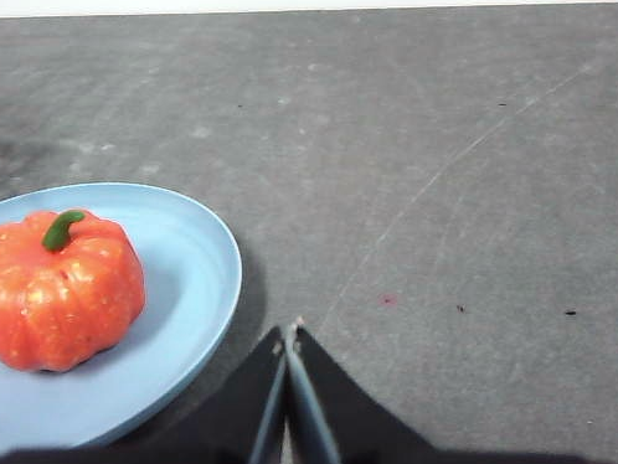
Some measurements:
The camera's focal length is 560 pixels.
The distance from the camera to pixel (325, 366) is 106 millimeters.
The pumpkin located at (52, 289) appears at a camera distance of 233 millimeters.
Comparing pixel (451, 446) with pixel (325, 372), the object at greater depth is pixel (451, 446).
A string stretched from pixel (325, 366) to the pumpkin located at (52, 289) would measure 169 millimeters.
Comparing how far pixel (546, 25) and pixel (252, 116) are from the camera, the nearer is pixel (252, 116).
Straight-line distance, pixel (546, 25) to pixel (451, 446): 547 millimeters.
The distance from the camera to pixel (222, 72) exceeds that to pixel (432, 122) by 108 millimeters.
